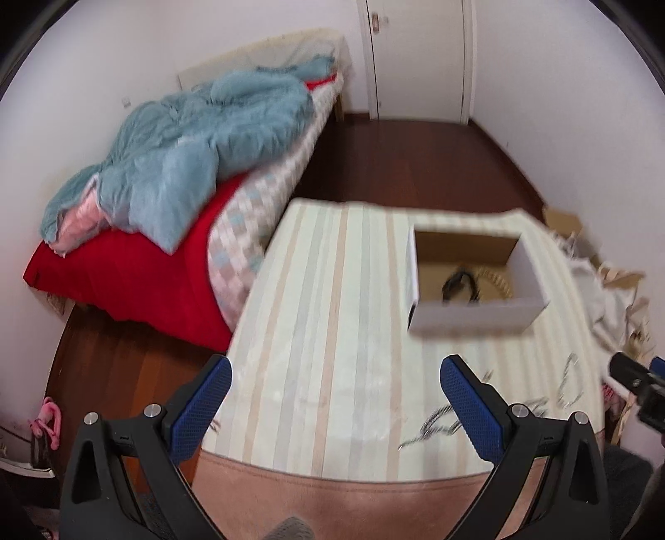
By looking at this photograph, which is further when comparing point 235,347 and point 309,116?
point 309,116

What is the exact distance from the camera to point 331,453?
0.236m

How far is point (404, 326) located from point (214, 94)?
148.7cm

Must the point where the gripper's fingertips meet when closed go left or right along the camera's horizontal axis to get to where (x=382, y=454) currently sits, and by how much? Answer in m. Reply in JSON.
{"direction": "right", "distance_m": 0.053}

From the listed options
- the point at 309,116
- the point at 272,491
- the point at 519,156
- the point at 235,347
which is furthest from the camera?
the point at 519,156

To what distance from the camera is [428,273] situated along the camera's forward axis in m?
0.362

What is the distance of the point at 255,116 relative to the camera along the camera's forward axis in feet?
2.218

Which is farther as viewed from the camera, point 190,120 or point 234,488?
point 190,120

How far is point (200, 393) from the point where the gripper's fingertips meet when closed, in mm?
73

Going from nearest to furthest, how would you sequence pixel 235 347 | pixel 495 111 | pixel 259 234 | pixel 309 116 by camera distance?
pixel 235 347 < pixel 259 234 < pixel 309 116 < pixel 495 111

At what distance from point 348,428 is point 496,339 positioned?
0.221m

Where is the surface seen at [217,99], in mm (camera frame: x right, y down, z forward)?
(-625, -980, 999)

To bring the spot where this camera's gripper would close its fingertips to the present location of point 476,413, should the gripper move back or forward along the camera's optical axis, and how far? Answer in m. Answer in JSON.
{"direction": "back", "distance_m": 0.060}

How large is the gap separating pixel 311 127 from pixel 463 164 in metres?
1.063

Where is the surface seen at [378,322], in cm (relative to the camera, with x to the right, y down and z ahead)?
(5.8, 5.3, 32.9)

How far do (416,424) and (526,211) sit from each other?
4.527ft

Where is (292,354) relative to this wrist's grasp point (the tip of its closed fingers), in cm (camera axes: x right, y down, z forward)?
(-5.4, 5.8, 18.5)

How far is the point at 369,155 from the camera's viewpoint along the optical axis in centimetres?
149.6

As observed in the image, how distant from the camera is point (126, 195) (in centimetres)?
40.8

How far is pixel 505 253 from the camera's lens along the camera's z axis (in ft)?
1.078

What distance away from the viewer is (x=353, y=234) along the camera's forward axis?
43.3 centimetres

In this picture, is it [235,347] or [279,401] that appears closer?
[279,401]

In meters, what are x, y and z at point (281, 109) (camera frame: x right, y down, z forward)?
(-0.178, -0.579, 0.701)

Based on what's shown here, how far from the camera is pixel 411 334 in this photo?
1.025 feet

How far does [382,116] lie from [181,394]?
8.163 ft

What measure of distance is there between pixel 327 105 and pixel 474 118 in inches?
60.74

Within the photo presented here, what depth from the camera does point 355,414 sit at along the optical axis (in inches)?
10.29
